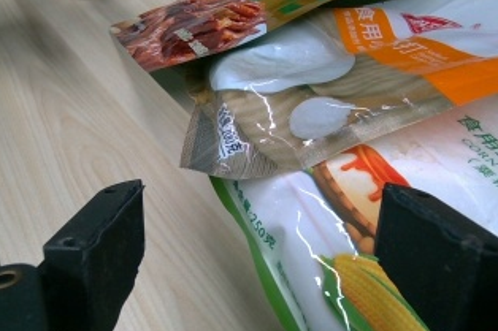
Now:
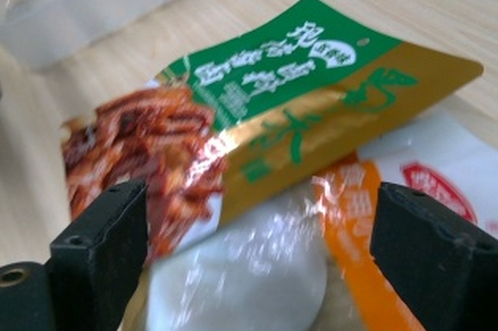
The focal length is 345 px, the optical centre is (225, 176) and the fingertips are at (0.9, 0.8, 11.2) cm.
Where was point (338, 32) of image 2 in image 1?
out of view
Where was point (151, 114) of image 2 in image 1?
[193, 3]
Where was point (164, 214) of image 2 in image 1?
[219, 39]
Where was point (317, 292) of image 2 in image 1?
[341, 69]
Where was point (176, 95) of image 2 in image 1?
out of view
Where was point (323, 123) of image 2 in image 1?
out of view
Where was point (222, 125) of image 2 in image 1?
out of view
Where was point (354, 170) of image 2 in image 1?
[366, 9]
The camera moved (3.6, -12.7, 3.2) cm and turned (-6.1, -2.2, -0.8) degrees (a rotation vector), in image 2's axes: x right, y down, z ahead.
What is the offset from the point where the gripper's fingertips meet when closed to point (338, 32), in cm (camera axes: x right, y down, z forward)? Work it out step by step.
Same point in image 1: out of view, so can't triangulate
Depth by eye ≈ 24.5 cm
Right of the camera = (x − centre x) × depth / focal length = (338 − 225) × 24.5 / 345 = 8.0 cm
Down from the camera = (y − centre y) × depth / focal length = (32 − 176) × 24.5 / 345 = -10.2 cm
From the fingertips = (right, down, depth) − fingertips = (8.0, -10.2, 24.5) − (0.9, 0.8, 11.2) = (7.1, -11.0, 13.3) cm
Between the fingers? no
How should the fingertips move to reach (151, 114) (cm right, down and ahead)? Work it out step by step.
Same point in image 1: (193, 3)
Lens distortion: small
With the camera's turn undone = (193, 3) rotated by (6.1, 2.2, 0.8) degrees = (208, -46)
Shift in y = -46 − 114 = -160 px
Pixels from centre = -46 − 176 = -222 px
Depth = (focal length × move down − pixels from centre × move ahead) / shift = (345 × (-12.7) − (-222) × 3.2) / (-160) = (-4381.5 − (-710.4)) / (-160) = -3671.1 / (-160) = 22.9 cm
Right of the camera = (x − centre x) × depth / focal length = (151 − 225) × 22.9 / 345 = -4.9 cm
Down from the camera = (y − centre y) × depth / focal length = (114 − 176) × 22.9 / 345 = -4.1 cm
From the fingertips = (right, down, depth) − fingertips = (-4.9, -4.1, 22.9) − (0.9, 0.8, 11.2) = (-5.8, -4.9, 11.7) cm
Between the fingers? no
